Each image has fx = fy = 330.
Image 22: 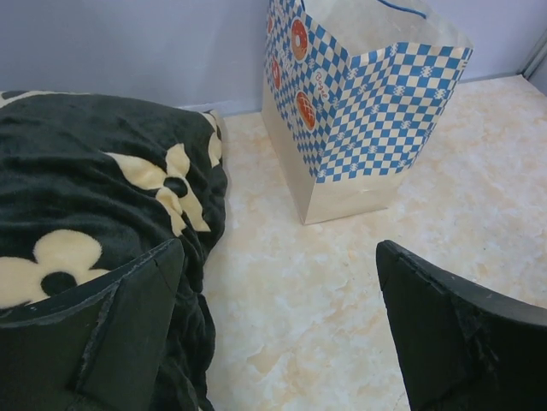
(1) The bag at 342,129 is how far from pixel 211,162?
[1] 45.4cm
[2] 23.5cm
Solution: 2
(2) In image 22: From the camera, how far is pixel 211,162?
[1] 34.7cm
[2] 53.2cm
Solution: 2
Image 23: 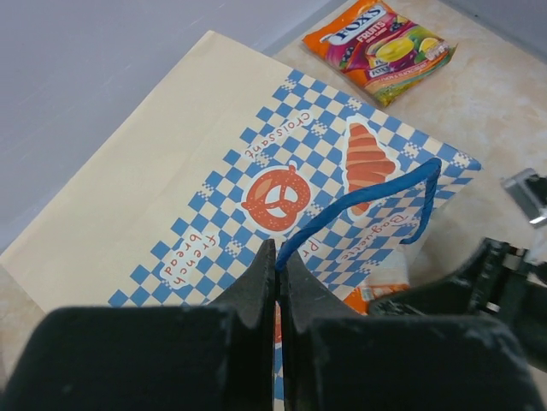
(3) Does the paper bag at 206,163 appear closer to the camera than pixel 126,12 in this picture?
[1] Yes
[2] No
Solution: 1
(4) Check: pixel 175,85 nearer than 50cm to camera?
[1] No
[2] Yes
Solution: 2
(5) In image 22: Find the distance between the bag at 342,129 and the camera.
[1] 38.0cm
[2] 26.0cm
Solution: 1
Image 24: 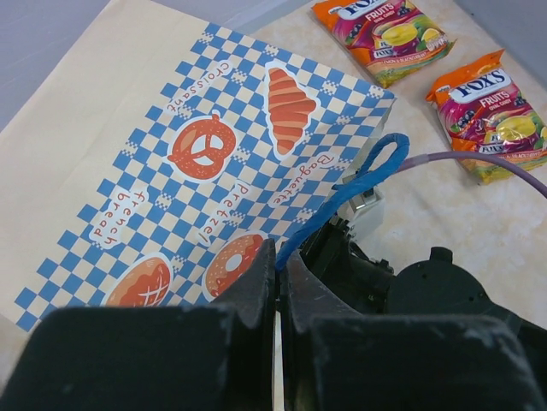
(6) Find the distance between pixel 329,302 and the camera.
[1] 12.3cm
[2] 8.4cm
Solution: 2
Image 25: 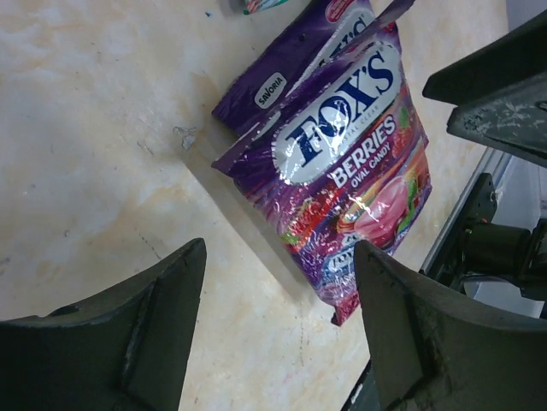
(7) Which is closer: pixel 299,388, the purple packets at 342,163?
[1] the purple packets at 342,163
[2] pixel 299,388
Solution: 1
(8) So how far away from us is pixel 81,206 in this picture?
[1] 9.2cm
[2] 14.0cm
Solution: 2
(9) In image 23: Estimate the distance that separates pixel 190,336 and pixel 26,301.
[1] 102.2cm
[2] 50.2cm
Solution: 2
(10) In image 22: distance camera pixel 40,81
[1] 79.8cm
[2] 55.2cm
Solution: 2
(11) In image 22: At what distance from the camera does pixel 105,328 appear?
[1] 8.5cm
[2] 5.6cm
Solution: 1
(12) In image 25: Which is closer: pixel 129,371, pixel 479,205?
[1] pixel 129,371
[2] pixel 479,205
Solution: 1
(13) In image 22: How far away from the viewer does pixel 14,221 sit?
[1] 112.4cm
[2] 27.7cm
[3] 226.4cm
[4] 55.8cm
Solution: 2
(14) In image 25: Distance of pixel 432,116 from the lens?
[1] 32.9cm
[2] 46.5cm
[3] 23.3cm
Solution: 1
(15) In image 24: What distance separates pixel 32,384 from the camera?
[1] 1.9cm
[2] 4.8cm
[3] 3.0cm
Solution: 3
